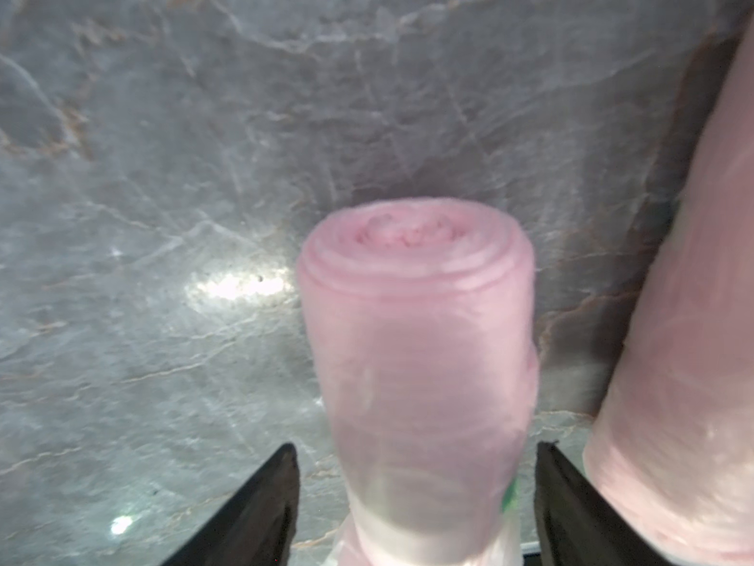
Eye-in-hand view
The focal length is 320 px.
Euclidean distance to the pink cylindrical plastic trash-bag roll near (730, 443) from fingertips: 3 inches
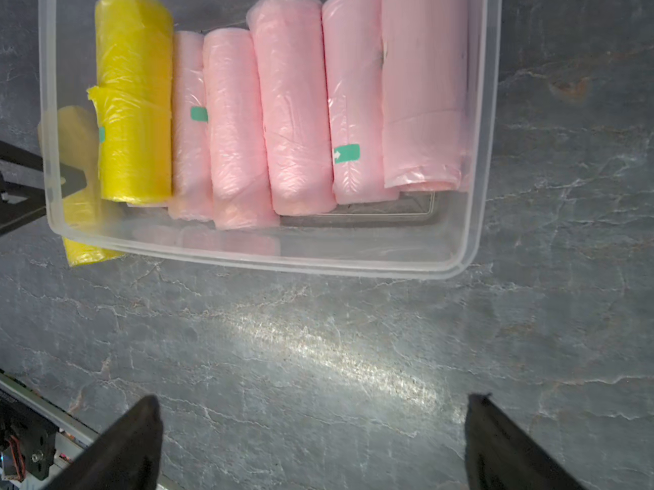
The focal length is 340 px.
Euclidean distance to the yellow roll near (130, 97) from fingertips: 9 inches
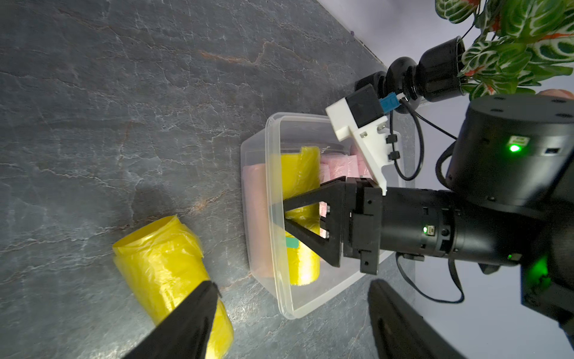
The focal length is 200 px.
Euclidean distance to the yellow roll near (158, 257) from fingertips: 5 inches
